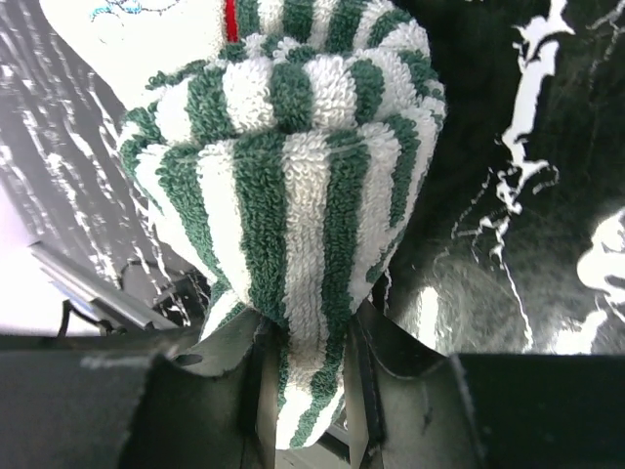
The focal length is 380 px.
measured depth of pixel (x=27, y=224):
544 mm.
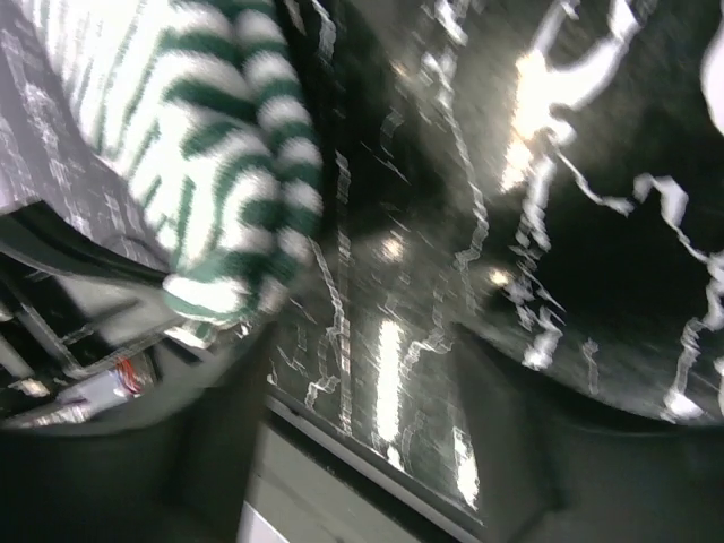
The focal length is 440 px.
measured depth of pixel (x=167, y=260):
312 mm.
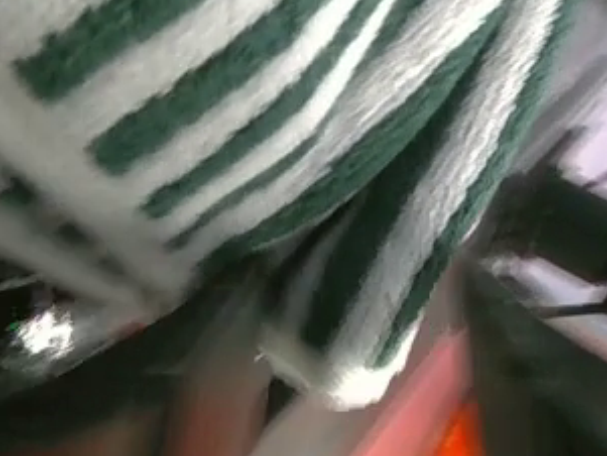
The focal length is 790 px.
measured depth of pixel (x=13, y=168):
87 mm.
